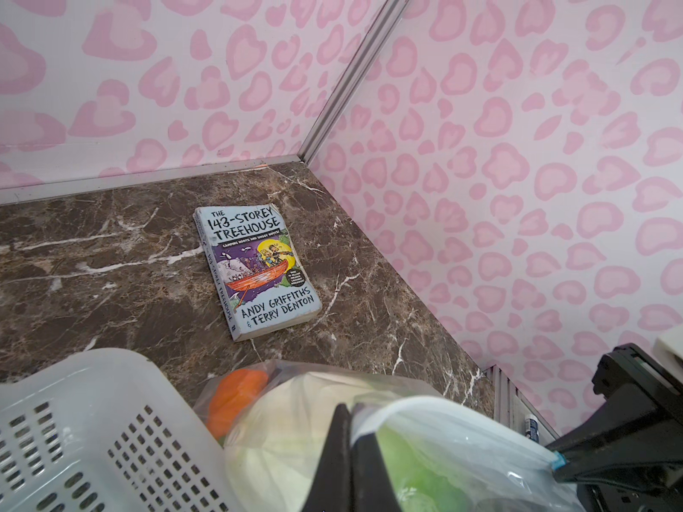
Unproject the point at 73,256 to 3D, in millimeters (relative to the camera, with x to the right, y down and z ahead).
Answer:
(-291, 0, 319)

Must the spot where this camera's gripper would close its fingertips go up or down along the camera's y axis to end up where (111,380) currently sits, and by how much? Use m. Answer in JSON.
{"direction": "down", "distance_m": 0.030}

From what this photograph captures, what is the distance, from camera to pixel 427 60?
0.60 metres

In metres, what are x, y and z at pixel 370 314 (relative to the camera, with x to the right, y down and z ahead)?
(0.057, 0.106, 0.554)

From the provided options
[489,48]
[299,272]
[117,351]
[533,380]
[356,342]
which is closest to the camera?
[117,351]

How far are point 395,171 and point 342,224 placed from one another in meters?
0.18

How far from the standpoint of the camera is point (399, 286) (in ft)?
2.21

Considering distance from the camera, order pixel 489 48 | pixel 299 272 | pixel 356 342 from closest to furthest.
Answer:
pixel 299 272 → pixel 356 342 → pixel 489 48

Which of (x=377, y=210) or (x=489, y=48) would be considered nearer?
(x=489, y=48)

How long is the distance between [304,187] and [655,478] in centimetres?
63.6

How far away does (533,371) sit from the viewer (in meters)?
0.71

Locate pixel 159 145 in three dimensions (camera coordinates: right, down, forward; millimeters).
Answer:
(-276, -158, 443)

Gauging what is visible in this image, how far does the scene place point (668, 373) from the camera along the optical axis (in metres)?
0.20

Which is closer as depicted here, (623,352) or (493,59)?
(623,352)

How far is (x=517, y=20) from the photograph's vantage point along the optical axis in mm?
513

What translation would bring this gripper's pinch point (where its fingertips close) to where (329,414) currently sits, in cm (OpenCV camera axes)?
(-0.9, 4.0, 8.2)

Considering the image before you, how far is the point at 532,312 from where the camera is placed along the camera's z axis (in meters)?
0.66

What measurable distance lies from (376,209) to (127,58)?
0.56m

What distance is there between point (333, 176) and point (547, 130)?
1.599 ft

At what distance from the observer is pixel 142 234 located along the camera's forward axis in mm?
379

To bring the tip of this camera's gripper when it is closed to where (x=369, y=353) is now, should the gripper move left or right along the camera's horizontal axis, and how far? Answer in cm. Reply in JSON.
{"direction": "right", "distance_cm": 4.7}

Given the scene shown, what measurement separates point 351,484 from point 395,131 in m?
0.70

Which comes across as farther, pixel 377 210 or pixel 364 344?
pixel 377 210

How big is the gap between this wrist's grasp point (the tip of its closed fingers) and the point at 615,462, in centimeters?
21.2

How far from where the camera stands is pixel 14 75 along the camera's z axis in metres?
0.27

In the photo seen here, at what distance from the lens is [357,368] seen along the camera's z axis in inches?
18.14

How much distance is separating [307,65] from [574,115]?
0.51 meters
